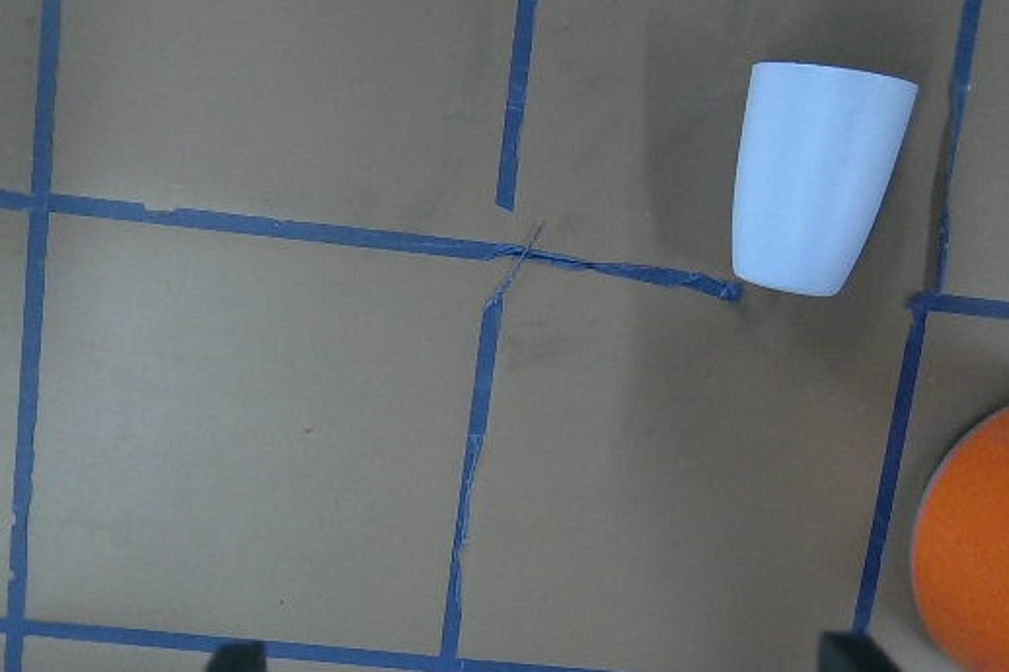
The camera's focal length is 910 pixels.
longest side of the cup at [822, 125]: 10.7 centimeters
